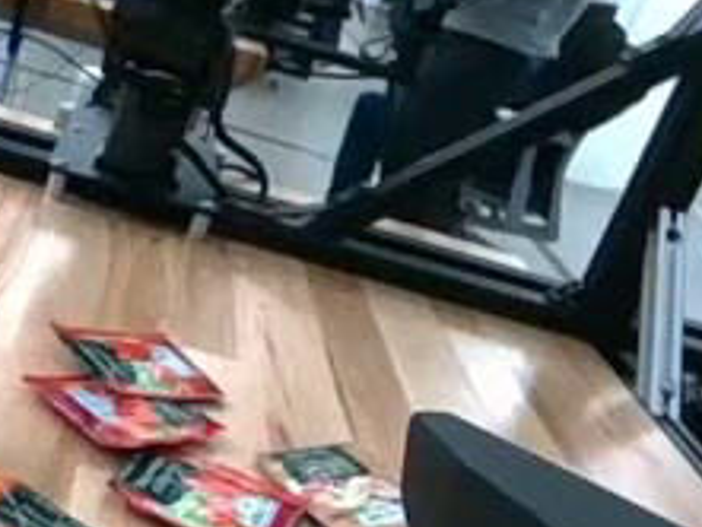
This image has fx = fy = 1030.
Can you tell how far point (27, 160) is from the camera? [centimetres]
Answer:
71.6 centimetres
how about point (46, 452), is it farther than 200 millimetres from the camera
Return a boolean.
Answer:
true
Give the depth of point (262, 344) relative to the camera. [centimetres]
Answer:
59.8 centimetres
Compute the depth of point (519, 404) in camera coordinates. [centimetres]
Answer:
66.0 centimetres
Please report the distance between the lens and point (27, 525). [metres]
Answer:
0.357 metres
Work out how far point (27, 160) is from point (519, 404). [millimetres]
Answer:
371 millimetres
